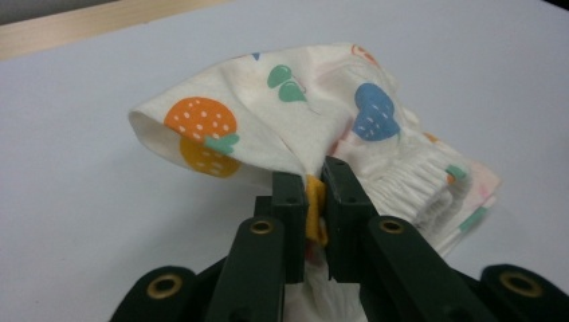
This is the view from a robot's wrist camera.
**Question:** I need the actual distance from pixel (318, 136) to pixel (392, 167), not the on-screen one. Report lengths in centimeters.
**Answer:** 3.5cm

**Question:** Range to pixel (318, 136)? Report lengths in centimeters.
**Answer:** 11.0cm

**Question:** Pixel (214, 50) closer than pixel (416, 145)? Answer yes or no.
**Answer:** no

